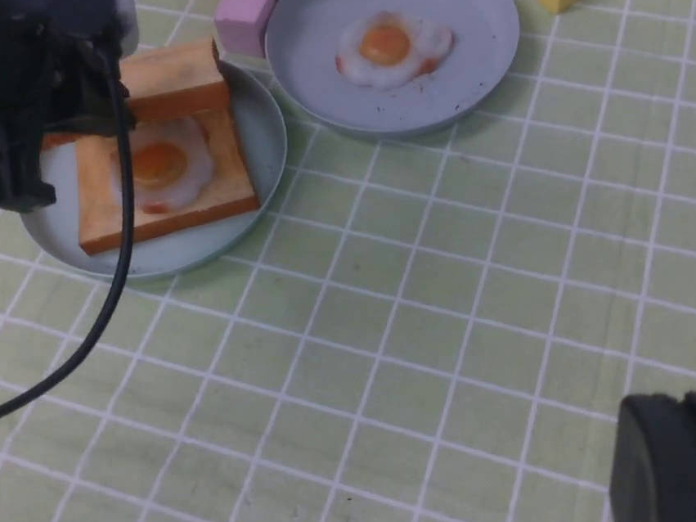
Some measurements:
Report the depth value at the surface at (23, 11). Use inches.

13.3 in

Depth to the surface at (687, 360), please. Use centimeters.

42.7 cm

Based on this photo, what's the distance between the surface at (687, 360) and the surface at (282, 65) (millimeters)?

346 mm

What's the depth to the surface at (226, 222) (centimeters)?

50.1 cm

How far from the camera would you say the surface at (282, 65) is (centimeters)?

55.8 cm

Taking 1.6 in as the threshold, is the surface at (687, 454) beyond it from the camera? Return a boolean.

true

